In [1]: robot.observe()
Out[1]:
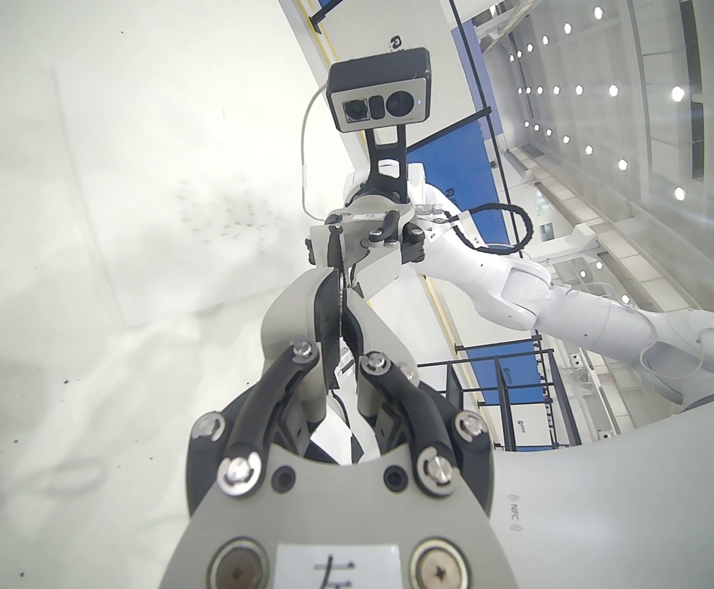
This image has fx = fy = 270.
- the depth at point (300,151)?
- 0.42 m
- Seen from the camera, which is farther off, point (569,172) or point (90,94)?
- point (569,172)
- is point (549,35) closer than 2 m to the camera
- no
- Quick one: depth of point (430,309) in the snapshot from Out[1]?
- 3.65 m
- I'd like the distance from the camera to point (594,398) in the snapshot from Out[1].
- 4.24 m
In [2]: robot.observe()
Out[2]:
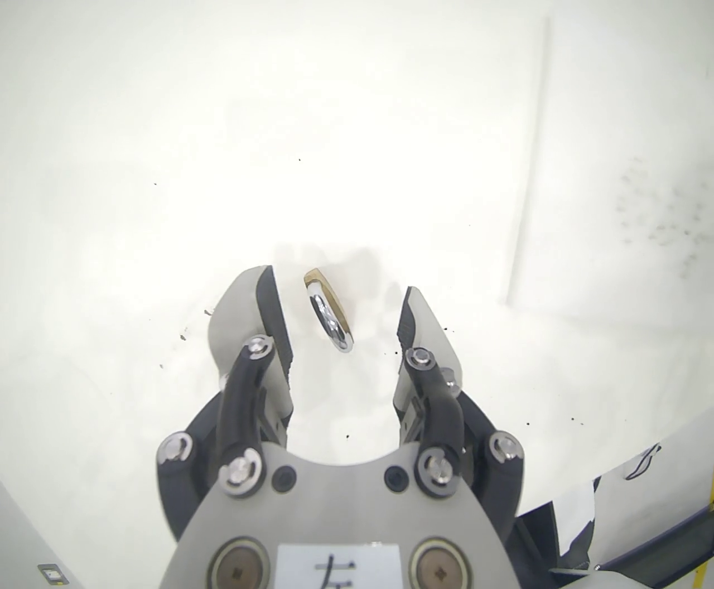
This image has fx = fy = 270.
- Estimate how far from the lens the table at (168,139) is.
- 0.15 m
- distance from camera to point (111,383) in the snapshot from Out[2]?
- 0.17 m
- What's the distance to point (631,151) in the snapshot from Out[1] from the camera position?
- 4.14 m
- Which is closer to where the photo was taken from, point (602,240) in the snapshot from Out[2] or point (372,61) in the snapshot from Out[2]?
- point (372,61) in the snapshot from Out[2]
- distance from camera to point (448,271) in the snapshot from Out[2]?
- 0.18 m
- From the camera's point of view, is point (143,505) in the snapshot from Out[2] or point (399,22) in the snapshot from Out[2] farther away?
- point (143,505) in the snapshot from Out[2]
